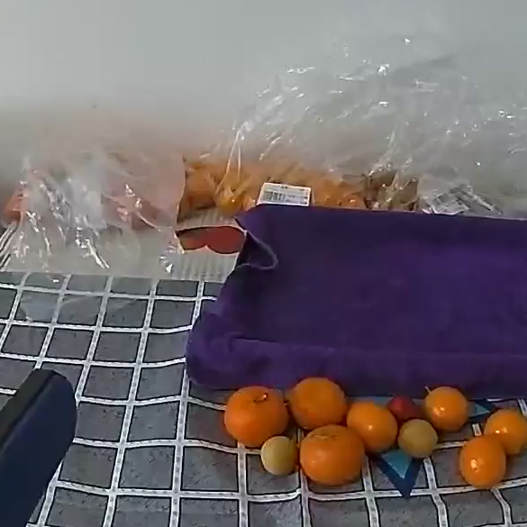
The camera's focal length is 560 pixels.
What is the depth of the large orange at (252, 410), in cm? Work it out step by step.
Real span ≈ 3.7 cm
Edges: (239, 389), (269, 438)
Span in pixels = √((269 - 239)² + (438 - 389)²) = 57 px
Depth = focal length × real span / span in pixels = 560 × 3.7 / 57 = 36.4 cm
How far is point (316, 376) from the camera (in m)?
0.387
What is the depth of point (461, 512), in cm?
29.9
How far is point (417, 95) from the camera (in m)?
0.630
